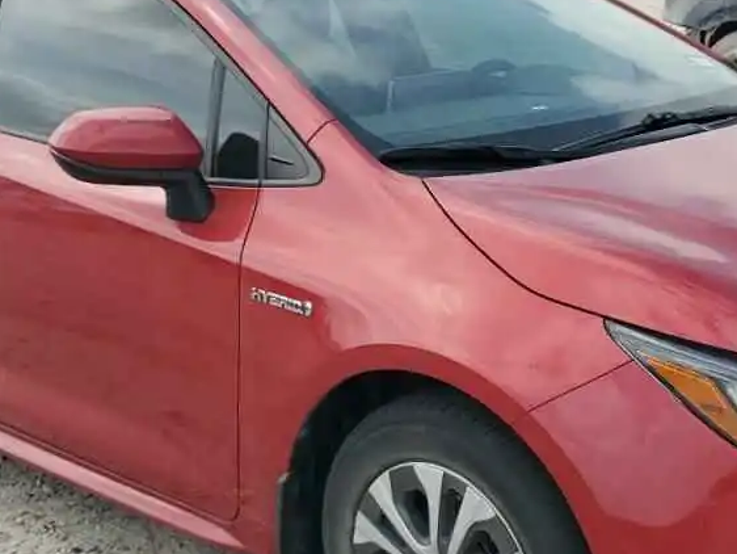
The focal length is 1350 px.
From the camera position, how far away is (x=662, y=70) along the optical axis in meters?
3.47

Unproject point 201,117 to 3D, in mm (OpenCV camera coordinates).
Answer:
(-362, -347, 3016)

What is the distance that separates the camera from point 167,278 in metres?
3.00

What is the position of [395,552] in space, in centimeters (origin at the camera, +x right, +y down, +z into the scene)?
(5, 55, 267)

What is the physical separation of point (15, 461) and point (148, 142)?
60.2 inches

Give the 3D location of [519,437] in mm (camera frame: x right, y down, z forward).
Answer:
(266, 283, 2353)

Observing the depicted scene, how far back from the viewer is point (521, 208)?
254 centimetres

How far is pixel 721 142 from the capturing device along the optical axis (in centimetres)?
300

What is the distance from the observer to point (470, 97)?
3.06 metres

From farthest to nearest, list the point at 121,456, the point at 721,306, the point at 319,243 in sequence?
the point at 121,456 → the point at 319,243 → the point at 721,306

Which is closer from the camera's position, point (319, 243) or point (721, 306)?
point (721, 306)

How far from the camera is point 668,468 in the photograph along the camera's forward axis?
217 centimetres

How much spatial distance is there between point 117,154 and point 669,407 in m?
1.26

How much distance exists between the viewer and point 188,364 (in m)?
2.99

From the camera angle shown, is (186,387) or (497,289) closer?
(497,289)

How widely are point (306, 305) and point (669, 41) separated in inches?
62.4

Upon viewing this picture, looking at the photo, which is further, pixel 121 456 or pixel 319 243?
pixel 121 456

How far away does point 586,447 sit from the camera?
7.33 feet

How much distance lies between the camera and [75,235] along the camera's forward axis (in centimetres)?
320

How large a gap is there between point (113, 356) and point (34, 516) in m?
0.90

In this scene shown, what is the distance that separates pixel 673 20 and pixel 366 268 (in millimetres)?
6861

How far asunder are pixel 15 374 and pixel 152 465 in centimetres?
55

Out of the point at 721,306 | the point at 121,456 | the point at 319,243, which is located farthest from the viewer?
the point at 121,456
